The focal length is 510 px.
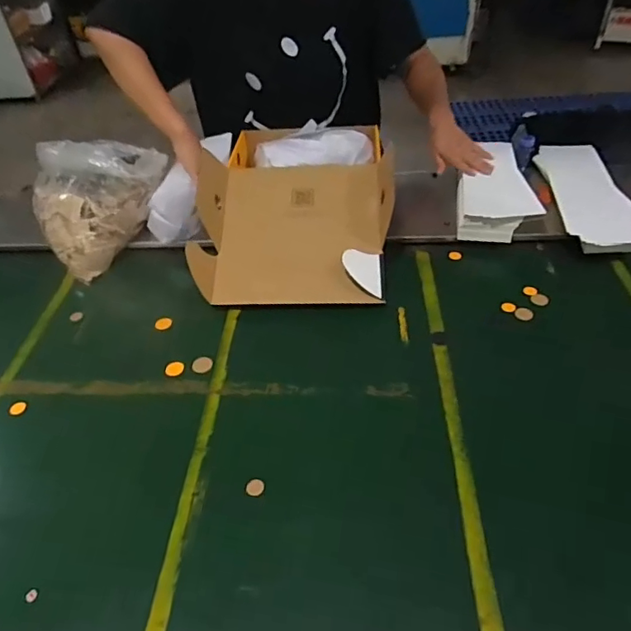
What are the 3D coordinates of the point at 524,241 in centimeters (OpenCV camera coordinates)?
(41.4, -14.6, 101.6)

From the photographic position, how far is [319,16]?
3.498 feet

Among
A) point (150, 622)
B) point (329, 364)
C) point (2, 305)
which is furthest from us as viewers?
point (2, 305)

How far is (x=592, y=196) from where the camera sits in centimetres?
103.1

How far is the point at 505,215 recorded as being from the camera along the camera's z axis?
93.5 centimetres

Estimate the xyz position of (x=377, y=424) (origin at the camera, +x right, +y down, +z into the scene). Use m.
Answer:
(0.098, 0.171, 0.805)

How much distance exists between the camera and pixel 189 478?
68.2cm

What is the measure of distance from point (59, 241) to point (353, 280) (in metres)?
0.581

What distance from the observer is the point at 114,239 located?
1039 millimetres

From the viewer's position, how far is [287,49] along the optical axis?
1.114 meters

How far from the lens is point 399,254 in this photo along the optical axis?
1020 mm

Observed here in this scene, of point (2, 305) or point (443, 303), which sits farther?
point (2, 305)

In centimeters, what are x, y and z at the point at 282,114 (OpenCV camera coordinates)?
(-7.7, -46.5, 118.7)

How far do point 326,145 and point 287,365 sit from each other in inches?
21.92

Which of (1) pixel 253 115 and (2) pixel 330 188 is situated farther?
(1) pixel 253 115

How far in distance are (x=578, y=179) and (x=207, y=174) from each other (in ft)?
2.507

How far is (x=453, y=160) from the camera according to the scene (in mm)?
1094

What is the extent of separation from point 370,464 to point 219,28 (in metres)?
0.951

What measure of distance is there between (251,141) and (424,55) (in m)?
0.481

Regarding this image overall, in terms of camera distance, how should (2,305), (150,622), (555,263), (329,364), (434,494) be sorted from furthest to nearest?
(2,305) → (555,263) → (329,364) → (434,494) → (150,622)

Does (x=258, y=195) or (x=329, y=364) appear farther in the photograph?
(x=258, y=195)

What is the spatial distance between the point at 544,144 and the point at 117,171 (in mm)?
951

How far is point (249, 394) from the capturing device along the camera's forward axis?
782mm
